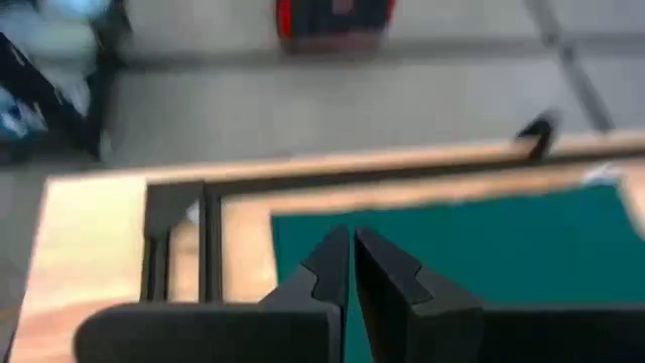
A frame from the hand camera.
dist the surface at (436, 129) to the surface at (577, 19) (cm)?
Best guess: 124 cm.
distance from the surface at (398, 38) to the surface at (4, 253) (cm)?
Straight line: 184 cm.
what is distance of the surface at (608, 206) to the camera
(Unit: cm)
42 cm, roughly.
